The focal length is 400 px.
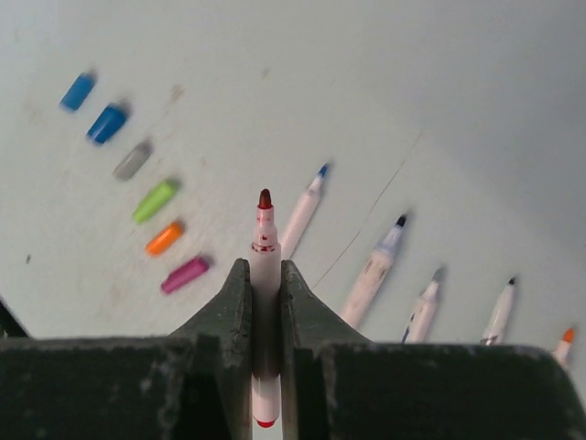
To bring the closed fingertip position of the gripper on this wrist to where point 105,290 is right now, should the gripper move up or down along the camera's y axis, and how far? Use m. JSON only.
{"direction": "down", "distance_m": 0.041}

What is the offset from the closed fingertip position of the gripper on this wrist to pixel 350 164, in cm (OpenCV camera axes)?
(4.7, -5.4, 10.9)

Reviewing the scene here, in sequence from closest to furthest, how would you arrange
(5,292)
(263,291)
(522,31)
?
(263,291) < (522,31) < (5,292)

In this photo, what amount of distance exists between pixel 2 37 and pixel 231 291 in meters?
0.374

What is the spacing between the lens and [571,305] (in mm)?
231

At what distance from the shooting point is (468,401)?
0.033 m

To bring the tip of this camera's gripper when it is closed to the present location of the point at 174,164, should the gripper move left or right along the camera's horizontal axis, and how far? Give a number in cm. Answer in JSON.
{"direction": "left", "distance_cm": 8.0}

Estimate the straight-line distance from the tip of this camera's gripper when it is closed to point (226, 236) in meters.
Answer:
0.144

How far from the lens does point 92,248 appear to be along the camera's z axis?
1.059 feet

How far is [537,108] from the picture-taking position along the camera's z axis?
0.747ft

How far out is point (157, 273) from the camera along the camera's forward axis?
1.007 ft

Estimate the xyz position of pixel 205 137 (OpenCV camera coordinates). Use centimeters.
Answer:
(-6.4, -6.0, 28.5)

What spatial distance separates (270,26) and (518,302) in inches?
9.18

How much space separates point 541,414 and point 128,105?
324 millimetres

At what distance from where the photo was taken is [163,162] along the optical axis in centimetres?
29.6

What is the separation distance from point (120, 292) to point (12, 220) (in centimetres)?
13.3

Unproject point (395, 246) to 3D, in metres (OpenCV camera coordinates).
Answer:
(0.063, 0.016, 0.251)

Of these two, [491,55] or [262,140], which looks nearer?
[491,55]

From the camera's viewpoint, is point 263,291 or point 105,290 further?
point 105,290

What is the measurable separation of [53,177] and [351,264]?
262 millimetres

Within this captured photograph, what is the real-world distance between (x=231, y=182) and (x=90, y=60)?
0.519 ft

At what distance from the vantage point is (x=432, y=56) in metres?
0.240

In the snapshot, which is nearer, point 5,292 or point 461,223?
point 461,223

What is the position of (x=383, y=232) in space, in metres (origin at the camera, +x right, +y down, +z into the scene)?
(0.057, 0.008, 0.257)

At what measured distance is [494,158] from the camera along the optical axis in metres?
0.236

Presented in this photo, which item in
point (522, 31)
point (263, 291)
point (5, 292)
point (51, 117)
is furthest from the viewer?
point (5, 292)

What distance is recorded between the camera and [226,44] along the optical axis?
27.4cm
